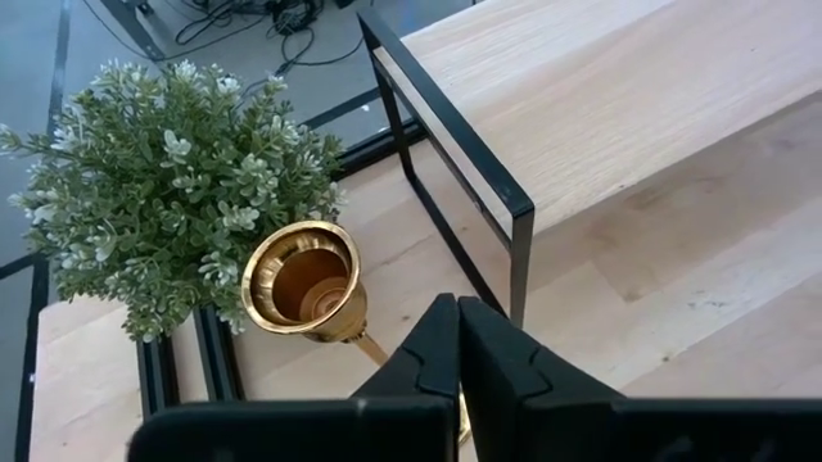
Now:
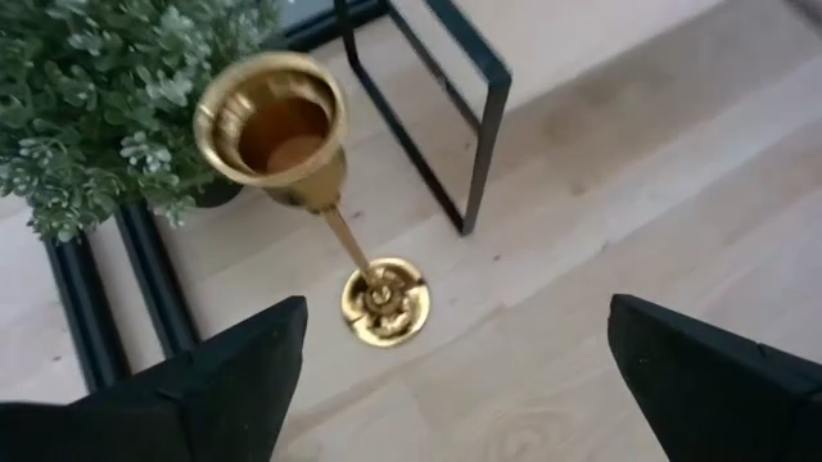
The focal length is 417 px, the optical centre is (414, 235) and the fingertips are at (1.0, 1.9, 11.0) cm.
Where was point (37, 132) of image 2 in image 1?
[140, 252]
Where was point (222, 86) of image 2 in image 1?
[260, 250]
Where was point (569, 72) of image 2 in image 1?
[600, 193]
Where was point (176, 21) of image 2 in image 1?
[252, 163]
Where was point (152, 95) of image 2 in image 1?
[226, 224]
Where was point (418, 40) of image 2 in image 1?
[455, 164]
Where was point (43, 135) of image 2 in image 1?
[143, 255]
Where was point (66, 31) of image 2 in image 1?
[172, 175]
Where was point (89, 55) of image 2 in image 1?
[185, 192]
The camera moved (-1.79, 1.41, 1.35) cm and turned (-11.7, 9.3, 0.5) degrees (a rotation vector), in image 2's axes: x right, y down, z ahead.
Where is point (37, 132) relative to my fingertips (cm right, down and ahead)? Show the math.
In image 1: (140, 252)
Lens distortion: small
With the camera's turn undone = (140, 252) rotated by (11.7, -9.3, -0.5) degrees = (26, 166)
Disparity in y = 166 − 132 = 34 px
Pixels from centre = 166 − 235 = -69 px
Depth = (focal length × move down − pixels from centre × move ahead) / disparity = (417 × 1.41 − (-69) × 1.35) / 34 = (587.97 − (-93.15)) / 34 = 681.12 / 34 = 20.0 cm
Right of the camera ≈ -18.3 cm
Down from the camera ≈ -5.0 cm
From the fingertips = (right, down, depth) − fingertips = (-18.3, -5.0, 20.0) − (1.0, 1.9, 11.0) = (-19.3, -6.9, 9.0) cm
Between the fingers? no
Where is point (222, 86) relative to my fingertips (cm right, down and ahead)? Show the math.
In image 1: (260, 250)
Lens distortion: small
With the camera's turn undone = (260, 250) rotated by (11.7, -9.3, -0.5) degrees = (174, 164)
Disparity in y = 164 − 86 = 78 px
Pixels from centre = 164 − 235 = -71 px
Depth = (focal length × move down − pixels from centre × move ahead) / disparity = (417 × 1.41 − (-71) × 1.35) / 78 = (587.97 − (-95.85)) / 78 = 683.82 / 78 = 8.8 cm
Right of the camera = (x − centre x) × depth / focal length = (222 − 414) × 8.8 / 417 = -4.1 cm
Down from the camera = (y − centre y) × depth / focal length = (86 − 235) × 8.8 / 417 = -3.1 cm
From the fingertips = (right, down, depth) − fingertips = (-4.1, -3.1, 8.8) − (1.0, 1.9, 11.0) = (-5.1, -5.0, -2.2) cm
Between the fingers? no
